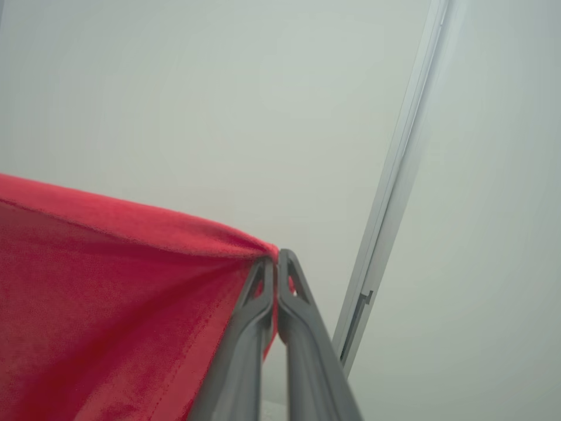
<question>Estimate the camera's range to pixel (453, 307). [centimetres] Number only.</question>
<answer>64.0</answer>
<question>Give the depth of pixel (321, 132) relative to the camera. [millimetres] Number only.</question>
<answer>638</answer>
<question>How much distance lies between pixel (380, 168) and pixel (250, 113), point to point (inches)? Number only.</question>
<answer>11.9</answer>
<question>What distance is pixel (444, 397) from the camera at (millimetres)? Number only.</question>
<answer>654</answer>
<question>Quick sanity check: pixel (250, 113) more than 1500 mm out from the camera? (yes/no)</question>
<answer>No</answer>
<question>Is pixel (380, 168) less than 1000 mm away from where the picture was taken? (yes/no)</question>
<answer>Yes</answer>
